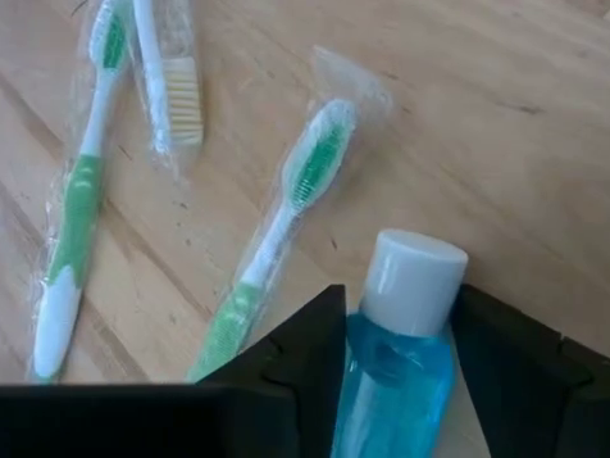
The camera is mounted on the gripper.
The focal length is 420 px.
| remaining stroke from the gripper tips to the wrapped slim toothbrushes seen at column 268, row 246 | 2.5 centimeters. |
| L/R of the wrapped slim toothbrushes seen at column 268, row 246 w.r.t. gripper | Left. |
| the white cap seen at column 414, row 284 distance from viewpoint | 8.9 centimeters. |
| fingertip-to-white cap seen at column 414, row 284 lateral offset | Right 0.1 centimeters. |
